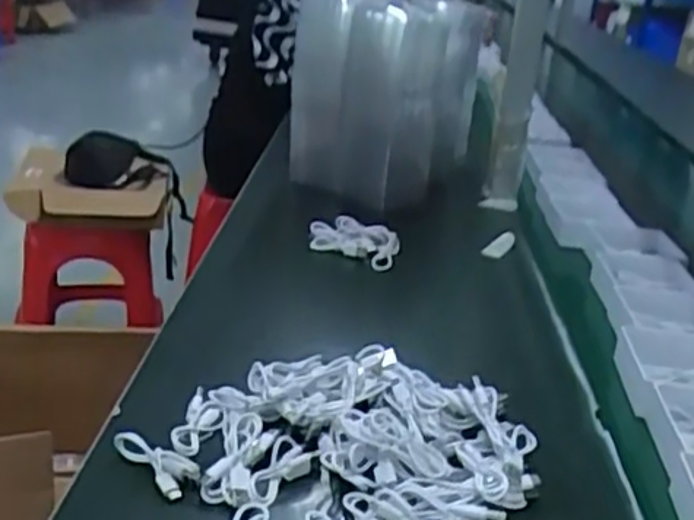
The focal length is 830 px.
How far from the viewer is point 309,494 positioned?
1.871 feet

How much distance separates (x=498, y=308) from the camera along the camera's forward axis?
3.741 feet

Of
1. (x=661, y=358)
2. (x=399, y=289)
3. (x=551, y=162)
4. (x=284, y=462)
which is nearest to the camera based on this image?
(x=284, y=462)

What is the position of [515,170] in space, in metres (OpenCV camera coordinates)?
(0.245, -0.131, 1.205)

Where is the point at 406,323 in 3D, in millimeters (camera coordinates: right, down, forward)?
(78, 83, 1083)

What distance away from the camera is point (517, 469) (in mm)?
581

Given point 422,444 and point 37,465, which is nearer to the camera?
point 422,444

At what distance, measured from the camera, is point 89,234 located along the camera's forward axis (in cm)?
184.9

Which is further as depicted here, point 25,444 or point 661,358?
point 25,444

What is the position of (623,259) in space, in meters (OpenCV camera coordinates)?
(0.333, -0.001, 0.996)

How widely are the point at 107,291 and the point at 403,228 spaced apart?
1293mm

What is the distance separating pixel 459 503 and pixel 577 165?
99.7 cm

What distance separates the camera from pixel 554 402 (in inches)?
26.89

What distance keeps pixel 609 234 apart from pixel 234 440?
0.691 meters

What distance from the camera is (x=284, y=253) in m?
1.037

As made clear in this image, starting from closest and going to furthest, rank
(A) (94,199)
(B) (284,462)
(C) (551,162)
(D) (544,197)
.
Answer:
(B) (284,462) → (D) (544,197) → (C) (551,162) → (A) (94,199)

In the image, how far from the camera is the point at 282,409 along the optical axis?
619mm

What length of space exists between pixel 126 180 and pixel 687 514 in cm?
161.4

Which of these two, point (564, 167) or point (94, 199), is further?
point (94, 199)

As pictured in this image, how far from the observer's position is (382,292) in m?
1.038

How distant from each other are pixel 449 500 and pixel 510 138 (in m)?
0.750

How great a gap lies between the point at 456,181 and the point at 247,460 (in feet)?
2.656

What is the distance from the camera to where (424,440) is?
59.0cm
